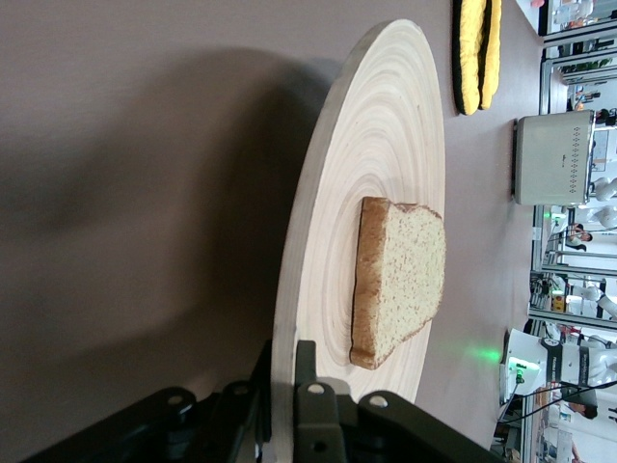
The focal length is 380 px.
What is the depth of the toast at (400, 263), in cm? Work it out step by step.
Actual size ≈ 10.4 cm
Endpoints: (393, 352), (405, 204)
Size in the image = √((405 − 393)² + (352 − 204)²) = 148 px
Depth = focal length × actual size / size in the image = 380 × 10.4 / 148 = 26.7 cm
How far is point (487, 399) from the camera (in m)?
0.917
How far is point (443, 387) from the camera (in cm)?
57.3
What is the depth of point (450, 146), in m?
0.524
